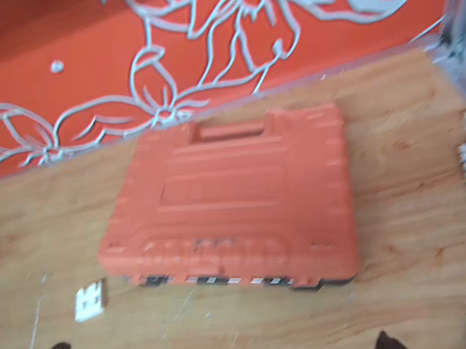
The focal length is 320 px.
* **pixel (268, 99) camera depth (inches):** 19.9
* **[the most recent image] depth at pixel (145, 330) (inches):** 13.2
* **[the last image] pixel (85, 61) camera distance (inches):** 20.1
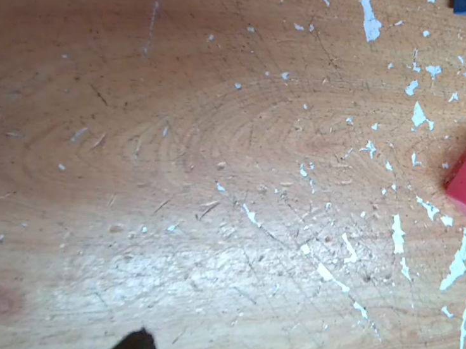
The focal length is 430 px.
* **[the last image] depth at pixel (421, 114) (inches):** 7.9
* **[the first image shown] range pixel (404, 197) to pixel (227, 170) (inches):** 7.5
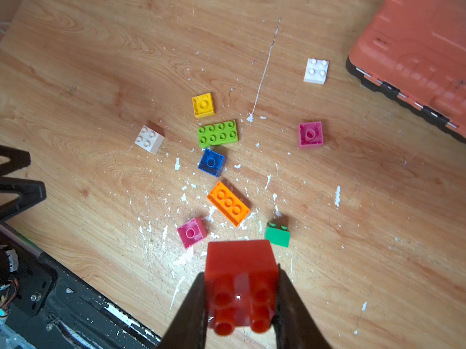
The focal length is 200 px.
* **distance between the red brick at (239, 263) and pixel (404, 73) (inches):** 11.9
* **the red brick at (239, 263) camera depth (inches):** 3.4
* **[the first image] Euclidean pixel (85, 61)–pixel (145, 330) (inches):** 15.8
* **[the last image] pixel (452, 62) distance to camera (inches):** 8.8
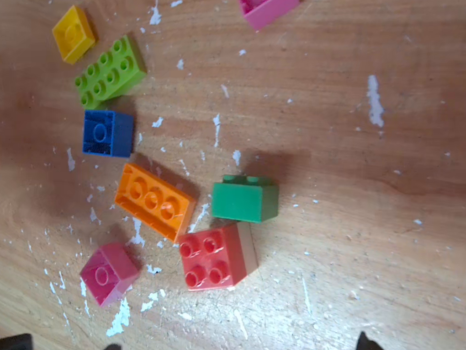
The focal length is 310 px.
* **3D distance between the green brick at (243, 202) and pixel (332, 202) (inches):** 2.2
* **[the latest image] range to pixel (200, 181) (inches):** 8.9
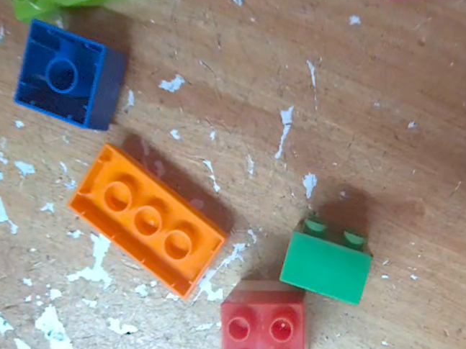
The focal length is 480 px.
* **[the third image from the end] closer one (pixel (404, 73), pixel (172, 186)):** pixel (404, 73)
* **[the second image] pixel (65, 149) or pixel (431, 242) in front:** pixel (65, 149)
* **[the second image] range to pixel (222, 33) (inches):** 6.8
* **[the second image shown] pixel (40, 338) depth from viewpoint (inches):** 7.4
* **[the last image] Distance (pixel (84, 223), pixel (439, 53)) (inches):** 6.8
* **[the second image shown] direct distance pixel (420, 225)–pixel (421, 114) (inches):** 2.2
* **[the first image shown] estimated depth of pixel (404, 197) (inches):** 13.2
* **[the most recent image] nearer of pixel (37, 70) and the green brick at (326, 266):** green brick at (326, 266)
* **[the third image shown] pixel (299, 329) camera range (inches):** 2.4
